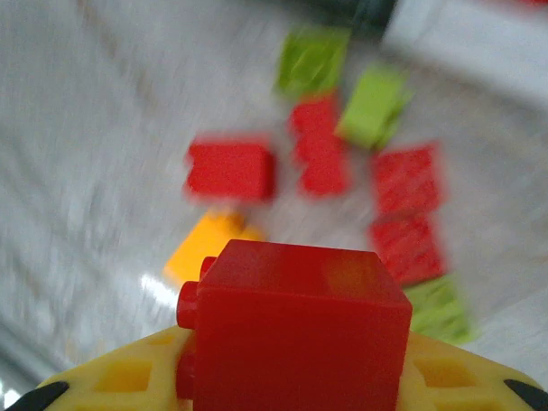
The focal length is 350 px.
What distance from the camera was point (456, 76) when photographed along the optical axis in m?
0.188

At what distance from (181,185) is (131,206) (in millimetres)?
35

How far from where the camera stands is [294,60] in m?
0.185

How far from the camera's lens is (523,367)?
0.568 ft

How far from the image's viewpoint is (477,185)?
0.183 metres

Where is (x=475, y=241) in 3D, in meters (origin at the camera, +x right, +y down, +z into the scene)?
(0.105, 0.019, 0.181)

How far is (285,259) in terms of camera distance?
72mm

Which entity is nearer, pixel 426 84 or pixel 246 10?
pixel 426 84

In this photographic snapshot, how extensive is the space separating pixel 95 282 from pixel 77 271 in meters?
0.015

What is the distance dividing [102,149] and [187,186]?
3.28 inches

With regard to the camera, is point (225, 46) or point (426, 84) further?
point (225, 46)

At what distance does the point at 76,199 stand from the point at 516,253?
0.258m

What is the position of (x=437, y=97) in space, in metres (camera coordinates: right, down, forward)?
(0.089, -0.059, 0.189)

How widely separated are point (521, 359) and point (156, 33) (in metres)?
0.278

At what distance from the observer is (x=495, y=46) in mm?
149

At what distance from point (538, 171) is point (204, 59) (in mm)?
197

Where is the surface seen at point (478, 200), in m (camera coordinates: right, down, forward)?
(0.108, -0.003, 0.182)

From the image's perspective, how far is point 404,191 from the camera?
17.0cm

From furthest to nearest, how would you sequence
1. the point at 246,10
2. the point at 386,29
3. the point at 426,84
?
the point at 246,10 → the point at 426,84 → the point at 386,29

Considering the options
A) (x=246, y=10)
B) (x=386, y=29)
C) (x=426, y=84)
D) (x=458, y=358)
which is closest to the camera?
(x=458, y=358)

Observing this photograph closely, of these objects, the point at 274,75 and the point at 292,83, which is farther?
the point at 274,75

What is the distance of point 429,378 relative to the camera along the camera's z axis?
0.068m

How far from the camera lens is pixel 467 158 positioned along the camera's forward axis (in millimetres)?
184
